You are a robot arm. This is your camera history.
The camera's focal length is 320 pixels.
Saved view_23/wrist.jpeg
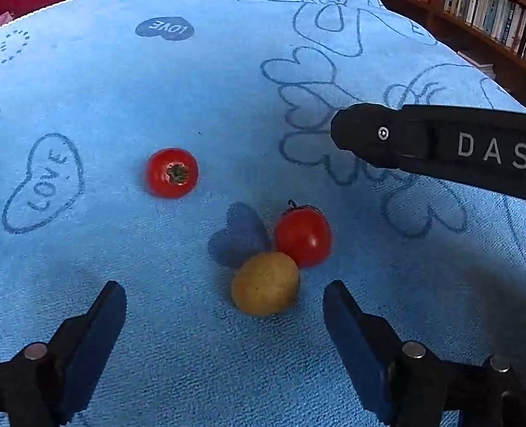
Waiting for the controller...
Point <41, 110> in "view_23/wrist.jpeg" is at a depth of 8 inches.
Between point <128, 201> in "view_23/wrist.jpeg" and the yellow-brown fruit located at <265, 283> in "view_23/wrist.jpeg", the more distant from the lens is point <128, 201> in "view_23/wrist.jpeg".
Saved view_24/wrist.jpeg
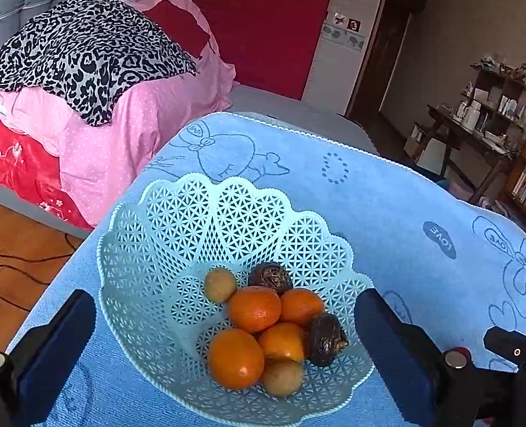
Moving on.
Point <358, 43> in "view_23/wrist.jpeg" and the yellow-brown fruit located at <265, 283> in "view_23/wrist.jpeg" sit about 12 inches from each other.
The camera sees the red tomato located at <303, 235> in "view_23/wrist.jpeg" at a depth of 6 inches.
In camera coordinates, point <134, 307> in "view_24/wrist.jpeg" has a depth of 8 inches.
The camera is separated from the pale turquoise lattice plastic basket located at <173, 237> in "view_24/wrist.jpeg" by 11 inches.
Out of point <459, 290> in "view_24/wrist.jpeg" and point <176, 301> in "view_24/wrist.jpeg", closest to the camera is point <176, 301> in "view_24/wrist.jpeg".
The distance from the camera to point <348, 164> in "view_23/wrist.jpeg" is 8 inches.
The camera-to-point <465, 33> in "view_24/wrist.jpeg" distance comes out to 112 inches.
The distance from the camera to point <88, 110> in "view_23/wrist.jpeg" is 8 inches.
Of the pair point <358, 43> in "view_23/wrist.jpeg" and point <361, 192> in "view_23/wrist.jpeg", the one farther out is point <358, 43> in "view_23/wrist.jpeg".
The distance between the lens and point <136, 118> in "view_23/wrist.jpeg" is 8 inches.
